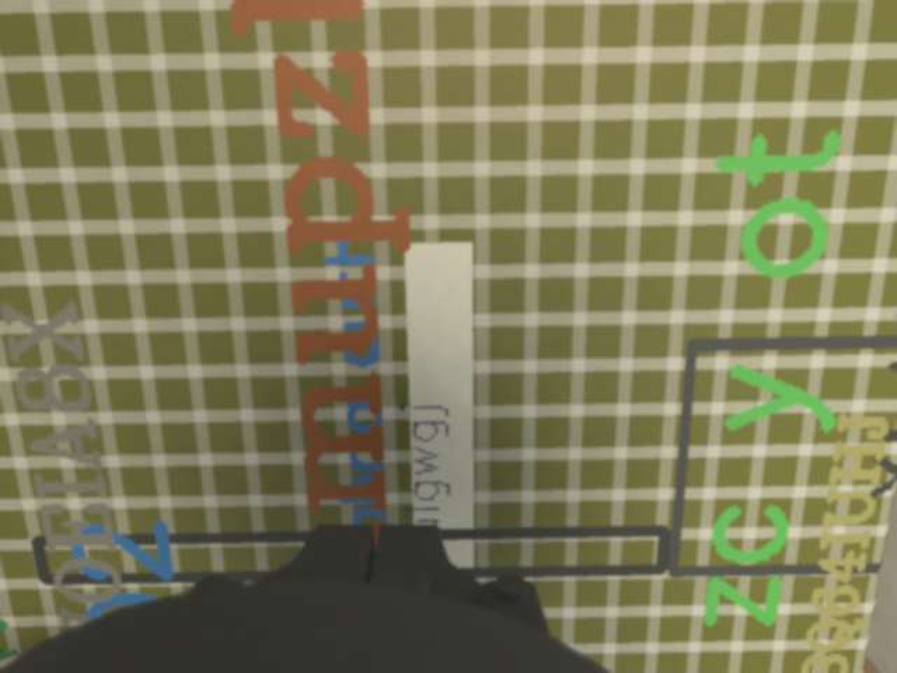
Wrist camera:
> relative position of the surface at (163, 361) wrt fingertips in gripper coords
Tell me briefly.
Move 3.9cm left, 3.3cm up and 1.5cm forward.
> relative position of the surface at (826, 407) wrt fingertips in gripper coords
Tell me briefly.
Move 8.3cm right, 2.4cm up and 1.4cm forward.
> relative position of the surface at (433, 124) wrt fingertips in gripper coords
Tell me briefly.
Move 1.0cm right, 7.4cm up and 1.5cm forward.
